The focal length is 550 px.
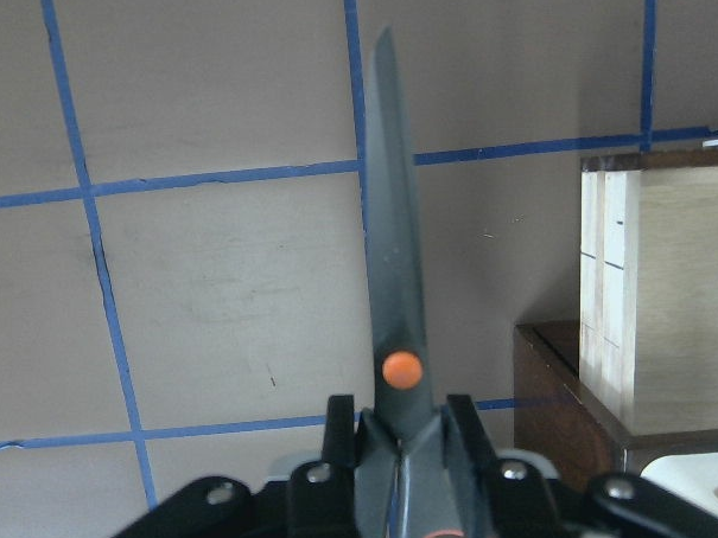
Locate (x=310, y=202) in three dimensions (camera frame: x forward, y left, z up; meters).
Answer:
(0.481, 0.043, 0.059)

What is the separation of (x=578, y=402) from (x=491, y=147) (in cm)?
22.2

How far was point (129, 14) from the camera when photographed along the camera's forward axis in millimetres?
445

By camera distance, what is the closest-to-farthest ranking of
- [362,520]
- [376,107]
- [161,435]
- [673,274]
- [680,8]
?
[376,107] < [362,520] < [673,274] < [680,8] < [161,435]

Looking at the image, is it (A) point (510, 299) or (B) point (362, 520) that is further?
(A) point (510, 299)

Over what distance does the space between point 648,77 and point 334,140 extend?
268mm

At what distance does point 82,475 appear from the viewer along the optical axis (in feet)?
1.783

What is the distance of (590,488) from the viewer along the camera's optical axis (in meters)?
0.107

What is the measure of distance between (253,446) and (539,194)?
357mm

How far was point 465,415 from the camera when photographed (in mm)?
144

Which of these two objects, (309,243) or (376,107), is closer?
(376,107)

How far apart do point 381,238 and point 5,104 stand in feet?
1.525

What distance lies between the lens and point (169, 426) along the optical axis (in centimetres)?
53.1

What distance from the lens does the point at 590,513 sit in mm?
106

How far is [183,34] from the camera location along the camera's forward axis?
449 mm

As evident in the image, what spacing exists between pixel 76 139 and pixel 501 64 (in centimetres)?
36.4

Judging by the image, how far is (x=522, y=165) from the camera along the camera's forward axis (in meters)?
0.474

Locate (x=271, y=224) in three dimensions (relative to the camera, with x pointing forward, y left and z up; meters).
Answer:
(0.485, 0.078, 0.039)

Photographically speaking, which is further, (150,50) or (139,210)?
(139,210)

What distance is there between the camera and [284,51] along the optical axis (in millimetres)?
452

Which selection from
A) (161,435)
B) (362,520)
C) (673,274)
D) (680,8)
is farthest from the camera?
(161,435)

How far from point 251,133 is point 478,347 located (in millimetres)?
282

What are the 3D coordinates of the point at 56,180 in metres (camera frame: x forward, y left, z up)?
(0.475, 0.262, 0.077)
